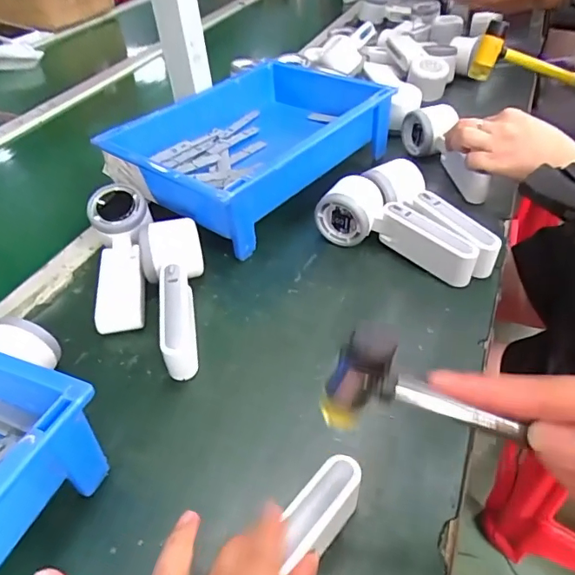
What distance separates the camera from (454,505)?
1.029ft

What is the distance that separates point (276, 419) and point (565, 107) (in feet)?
3.919

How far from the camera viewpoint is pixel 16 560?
0.300 meters

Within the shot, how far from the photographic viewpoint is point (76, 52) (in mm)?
1495

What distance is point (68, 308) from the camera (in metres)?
0.475

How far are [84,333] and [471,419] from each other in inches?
13.60

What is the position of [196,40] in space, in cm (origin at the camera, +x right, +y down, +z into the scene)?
(-11.5, -31.4, 63.0)

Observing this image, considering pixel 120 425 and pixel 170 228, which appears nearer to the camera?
pixel 120 425

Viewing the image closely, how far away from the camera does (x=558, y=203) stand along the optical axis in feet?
1.486

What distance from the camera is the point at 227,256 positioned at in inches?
20.57

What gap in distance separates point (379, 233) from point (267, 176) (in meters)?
0.127

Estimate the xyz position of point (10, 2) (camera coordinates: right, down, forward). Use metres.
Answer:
(-0.805, -0.830, 1.440)

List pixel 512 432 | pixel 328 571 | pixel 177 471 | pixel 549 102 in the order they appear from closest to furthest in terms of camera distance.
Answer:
1. pixel 512 432
2. pixel 328 571
3. pixel 177 471
4. pixel 549 102

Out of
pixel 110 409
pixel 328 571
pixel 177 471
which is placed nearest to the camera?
pixel 328 571

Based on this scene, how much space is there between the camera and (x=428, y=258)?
0.470 metres

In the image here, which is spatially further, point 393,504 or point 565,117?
point 565,117

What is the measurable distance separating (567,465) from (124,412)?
0.305 m

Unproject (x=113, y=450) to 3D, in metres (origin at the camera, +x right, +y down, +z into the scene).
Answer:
(-0.129, 0.120, 0.366)

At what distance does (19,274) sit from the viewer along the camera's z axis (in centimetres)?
136.1

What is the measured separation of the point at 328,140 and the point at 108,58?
1367 millimetres

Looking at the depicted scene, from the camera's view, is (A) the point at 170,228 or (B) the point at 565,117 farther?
(B) the point at 565,117

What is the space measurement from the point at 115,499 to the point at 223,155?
41.3cm

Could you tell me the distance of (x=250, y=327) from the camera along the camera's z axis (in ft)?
1.467
